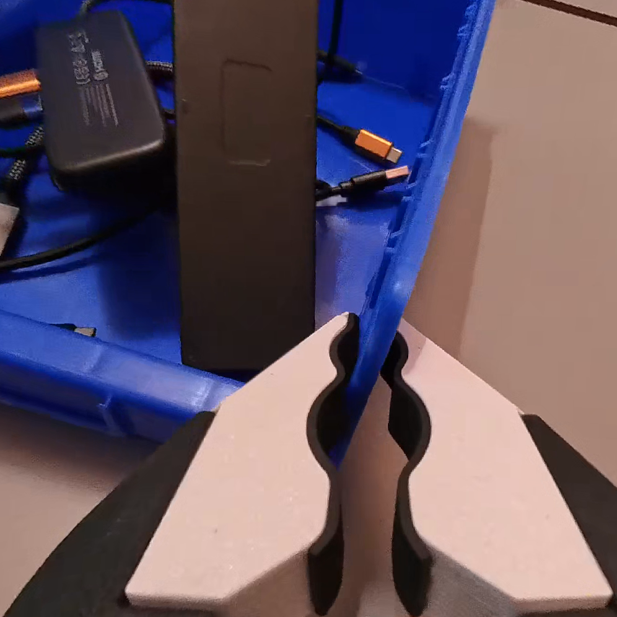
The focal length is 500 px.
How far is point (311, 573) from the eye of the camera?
0.068m

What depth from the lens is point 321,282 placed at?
0.232 m

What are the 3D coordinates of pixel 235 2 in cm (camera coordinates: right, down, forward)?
(-1.9, -9.2, 16.9)

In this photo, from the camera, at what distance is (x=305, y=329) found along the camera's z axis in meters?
0.175

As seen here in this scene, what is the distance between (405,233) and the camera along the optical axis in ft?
0.410

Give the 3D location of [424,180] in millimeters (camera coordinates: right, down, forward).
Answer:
(33, -33, 135)

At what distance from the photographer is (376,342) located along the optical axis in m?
0.115

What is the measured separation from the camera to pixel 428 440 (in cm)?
8.4

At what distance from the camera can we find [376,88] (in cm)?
32.2

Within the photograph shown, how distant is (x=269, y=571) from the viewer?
2.52 inches

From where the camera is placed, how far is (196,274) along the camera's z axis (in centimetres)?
17.2
